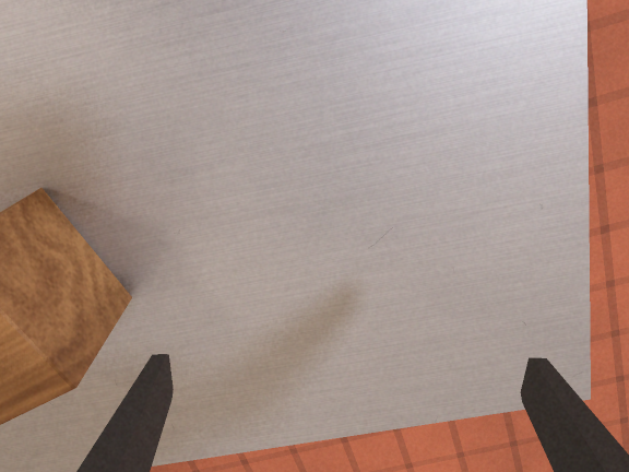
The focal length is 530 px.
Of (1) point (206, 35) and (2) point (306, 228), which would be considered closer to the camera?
(1) point (206, 35)

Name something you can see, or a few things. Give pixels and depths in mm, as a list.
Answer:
- cube (33, 310): 168 mm

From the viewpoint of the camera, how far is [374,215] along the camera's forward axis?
201mm

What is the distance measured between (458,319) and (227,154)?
0.115 meters

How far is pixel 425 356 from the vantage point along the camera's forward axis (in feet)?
0.751

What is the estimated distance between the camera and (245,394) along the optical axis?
240 mm

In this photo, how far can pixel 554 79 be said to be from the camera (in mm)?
178

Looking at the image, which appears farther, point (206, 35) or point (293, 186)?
point (293, 186)

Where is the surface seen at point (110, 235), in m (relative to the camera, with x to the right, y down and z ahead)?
(-0.079, 0.000, 0.207)

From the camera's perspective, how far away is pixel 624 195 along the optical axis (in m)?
0.196

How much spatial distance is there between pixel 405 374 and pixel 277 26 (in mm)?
152

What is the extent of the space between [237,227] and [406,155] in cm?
6.9

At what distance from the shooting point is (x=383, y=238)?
205 mm

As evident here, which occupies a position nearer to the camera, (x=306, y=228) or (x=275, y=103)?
(x=275, y=103)

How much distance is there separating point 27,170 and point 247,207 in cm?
8.2

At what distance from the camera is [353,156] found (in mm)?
191

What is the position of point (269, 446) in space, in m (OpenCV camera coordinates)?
(-0.022, 0.100, 0.253)

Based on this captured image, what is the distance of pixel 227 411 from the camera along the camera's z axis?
24.4 cm
